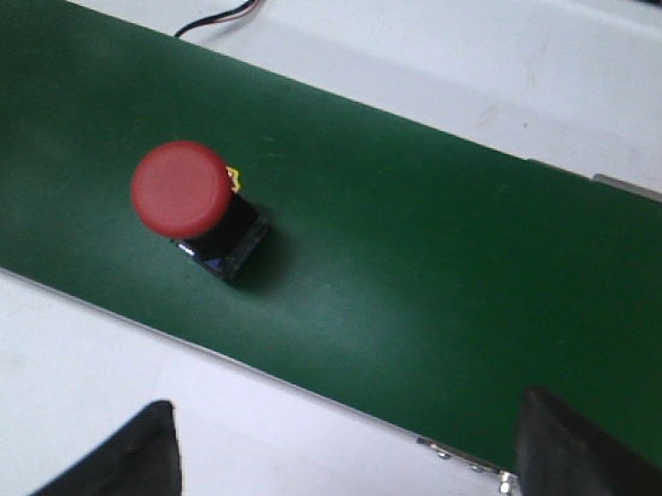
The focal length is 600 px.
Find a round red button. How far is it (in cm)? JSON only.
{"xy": [181, 182], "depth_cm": 22.6}
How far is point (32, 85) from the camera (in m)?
0.32
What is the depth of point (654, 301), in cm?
28.5
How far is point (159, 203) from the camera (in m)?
0.22
